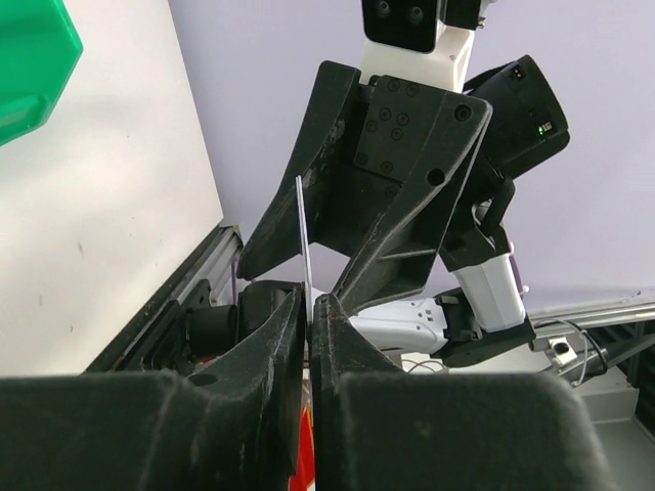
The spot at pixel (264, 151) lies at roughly 71.7 centimetres from the camera.
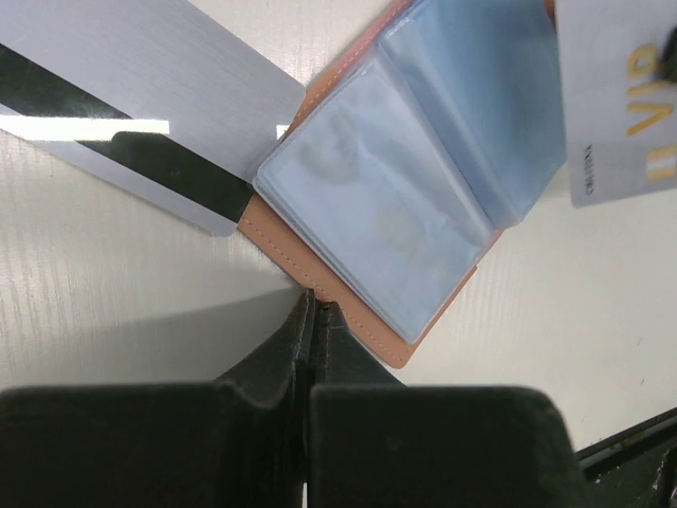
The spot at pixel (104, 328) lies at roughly 12.2 centimetres from the camera.
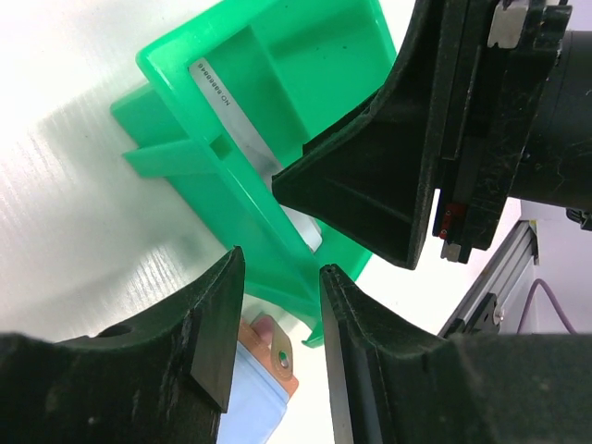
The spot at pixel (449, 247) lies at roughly 13.6 centimetres from the camera.
